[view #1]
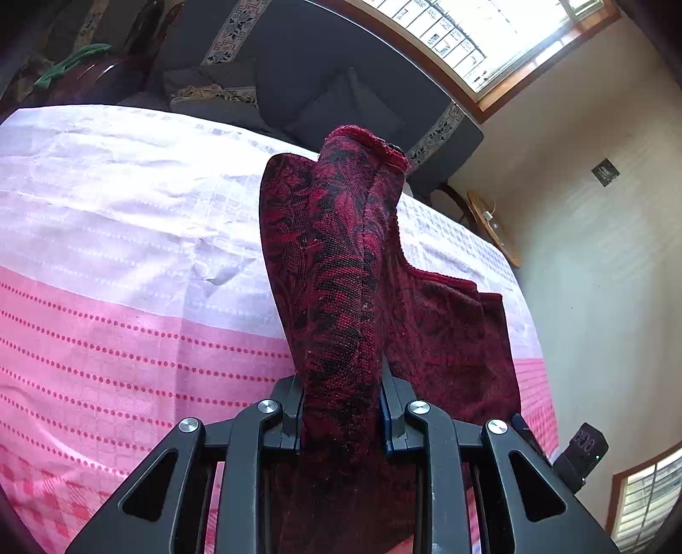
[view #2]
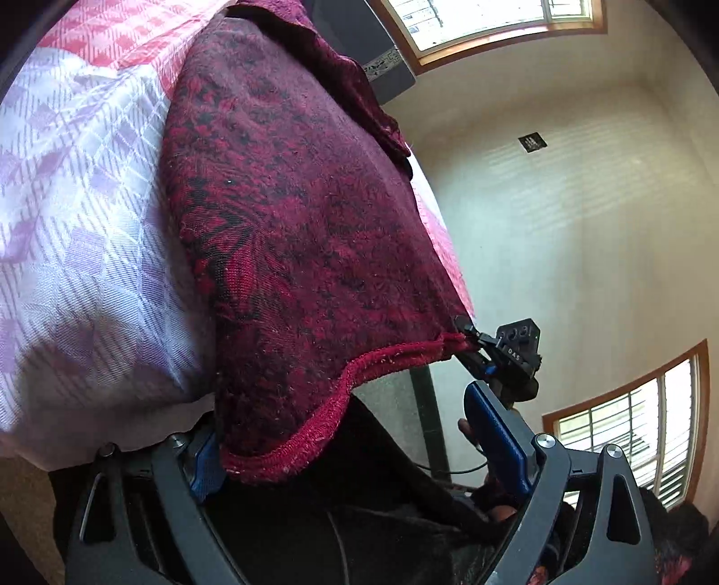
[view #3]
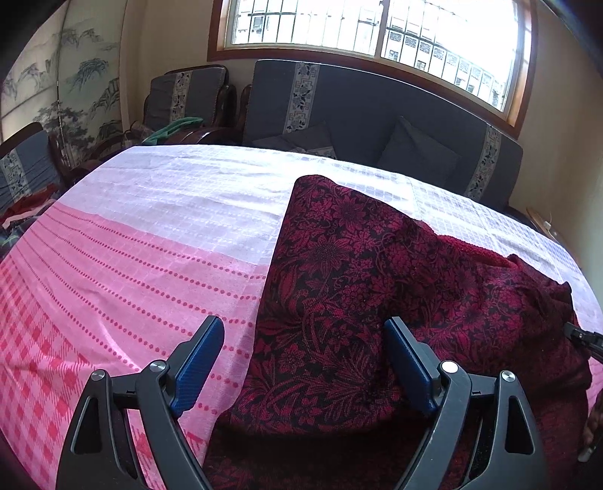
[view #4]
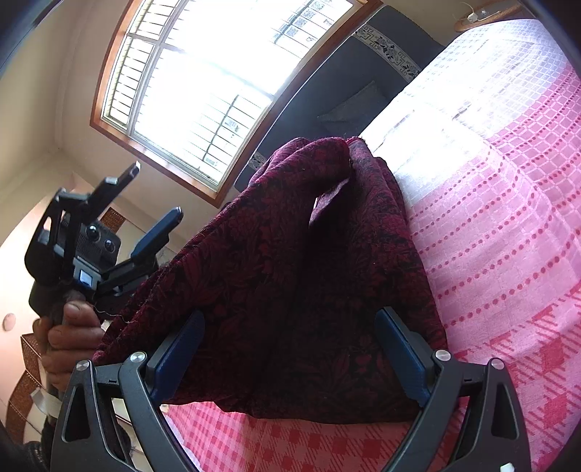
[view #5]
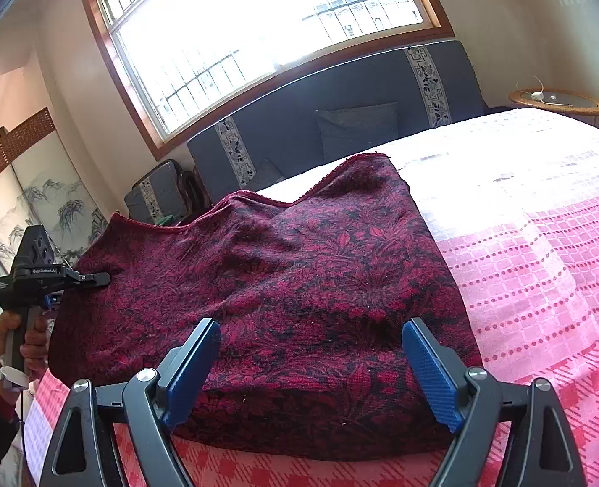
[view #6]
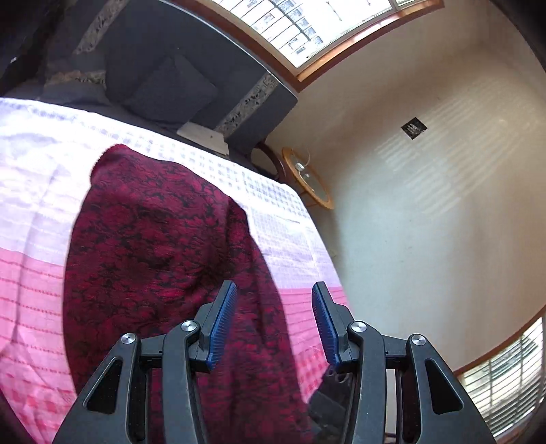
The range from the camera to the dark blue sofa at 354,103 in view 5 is 101 cm.
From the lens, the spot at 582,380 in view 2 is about 125 cm away.
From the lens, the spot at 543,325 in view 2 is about 143 cm away.
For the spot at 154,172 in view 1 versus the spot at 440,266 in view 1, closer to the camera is the spot at 154,172 in view 1.
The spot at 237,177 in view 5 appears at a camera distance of 133 cm.
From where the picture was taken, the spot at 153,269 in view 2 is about 7 cm away.
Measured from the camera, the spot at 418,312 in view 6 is 112 cm away.
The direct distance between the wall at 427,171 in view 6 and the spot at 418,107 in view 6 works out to 62 cm.
